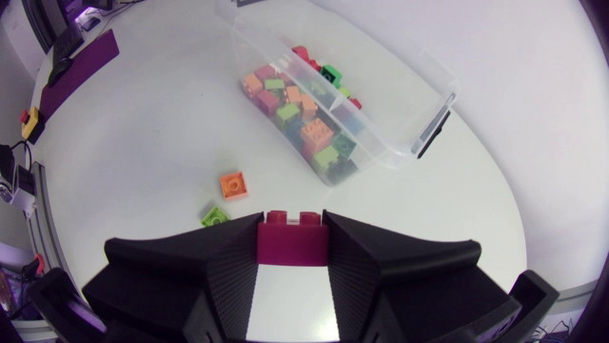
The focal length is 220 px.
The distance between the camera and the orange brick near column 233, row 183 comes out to 28 centimetres.
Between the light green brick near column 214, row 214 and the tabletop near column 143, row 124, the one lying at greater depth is the tabletop.
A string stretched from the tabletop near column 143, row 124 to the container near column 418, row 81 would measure 44 centimetres.
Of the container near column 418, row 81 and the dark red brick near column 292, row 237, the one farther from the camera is the container.
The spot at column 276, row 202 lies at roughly 29 centimetres from the camera.
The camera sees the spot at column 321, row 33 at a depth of 32 centimetres.
